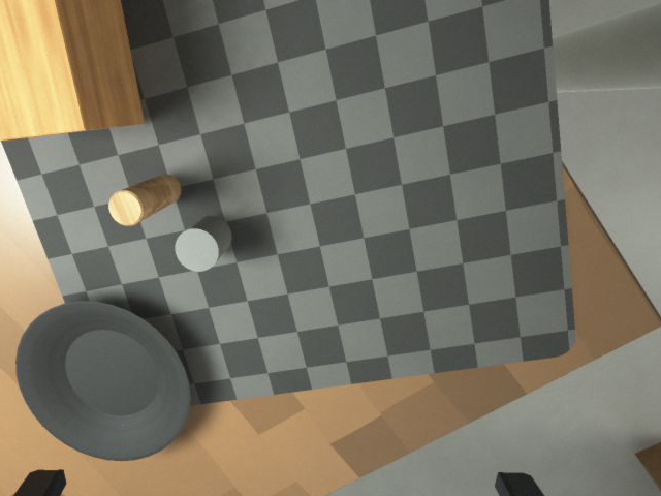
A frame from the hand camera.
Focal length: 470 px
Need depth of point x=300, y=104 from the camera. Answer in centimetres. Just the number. 29.6
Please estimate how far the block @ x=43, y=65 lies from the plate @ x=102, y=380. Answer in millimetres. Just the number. 246
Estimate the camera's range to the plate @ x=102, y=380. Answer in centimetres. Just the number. 36.1
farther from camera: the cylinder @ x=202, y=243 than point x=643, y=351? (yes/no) no
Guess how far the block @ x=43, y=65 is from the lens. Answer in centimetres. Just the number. 22.3
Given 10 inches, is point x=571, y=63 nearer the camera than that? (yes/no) no
